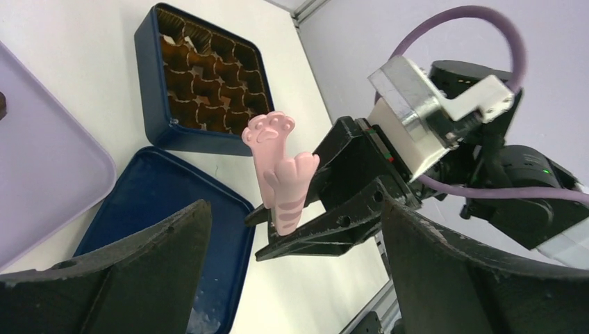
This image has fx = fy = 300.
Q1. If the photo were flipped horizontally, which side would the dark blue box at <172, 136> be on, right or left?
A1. right

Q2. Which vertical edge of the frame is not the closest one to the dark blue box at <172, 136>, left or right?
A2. right

